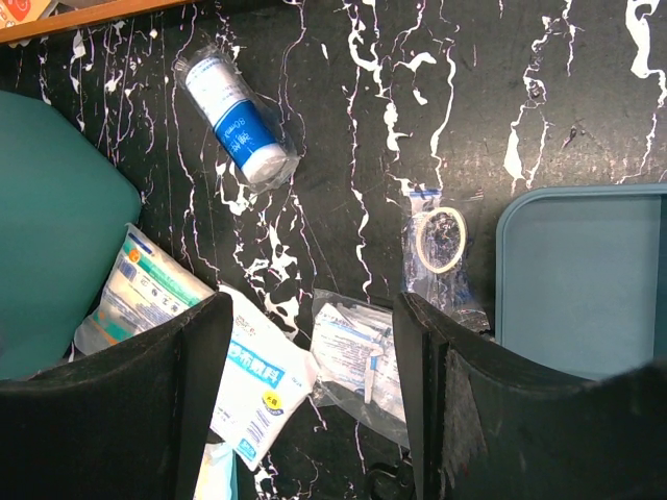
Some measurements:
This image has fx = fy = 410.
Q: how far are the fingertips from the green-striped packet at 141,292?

0.207 meters.

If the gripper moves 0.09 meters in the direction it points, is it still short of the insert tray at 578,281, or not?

No.

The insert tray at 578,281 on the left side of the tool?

No.

